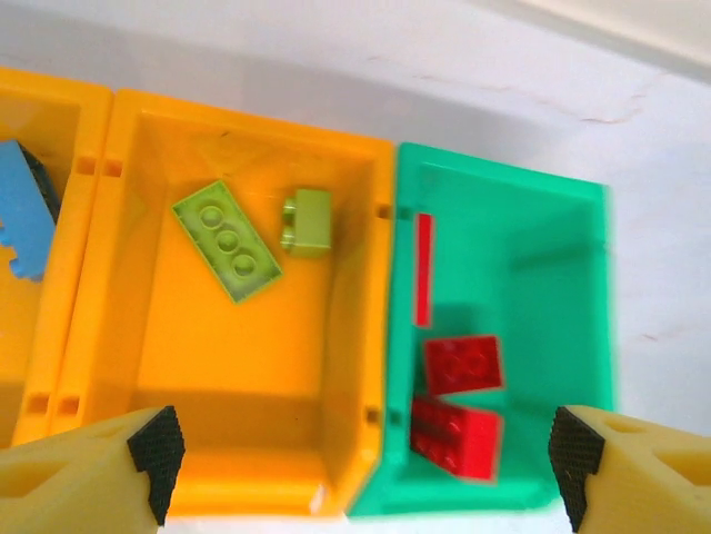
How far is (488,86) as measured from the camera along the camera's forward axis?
12.59 inches

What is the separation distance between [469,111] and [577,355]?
0.595 ft

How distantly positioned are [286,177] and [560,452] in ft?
0.582

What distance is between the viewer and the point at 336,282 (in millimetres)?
242

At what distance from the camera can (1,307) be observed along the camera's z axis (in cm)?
21.4

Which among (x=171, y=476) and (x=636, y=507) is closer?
(x=636, y=507)

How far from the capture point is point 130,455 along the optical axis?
76 millimetres

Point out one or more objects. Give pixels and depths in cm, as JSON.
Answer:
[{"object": "orange bin", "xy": [222, 355], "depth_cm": 23.9}]

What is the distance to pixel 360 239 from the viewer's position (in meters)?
0.206

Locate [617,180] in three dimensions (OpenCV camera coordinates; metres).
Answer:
(0.204, -0.067, 0.338)

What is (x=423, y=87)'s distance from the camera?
11.98 inches

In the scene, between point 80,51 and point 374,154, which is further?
point 80,51

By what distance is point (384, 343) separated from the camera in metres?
0.188

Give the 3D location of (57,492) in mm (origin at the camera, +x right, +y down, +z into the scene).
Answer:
(-42, 31, 60)

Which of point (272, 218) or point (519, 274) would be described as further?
point (519, 274)

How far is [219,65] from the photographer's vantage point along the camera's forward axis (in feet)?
0.875

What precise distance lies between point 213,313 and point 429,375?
0.410 feet

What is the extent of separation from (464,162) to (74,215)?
0.550 ft
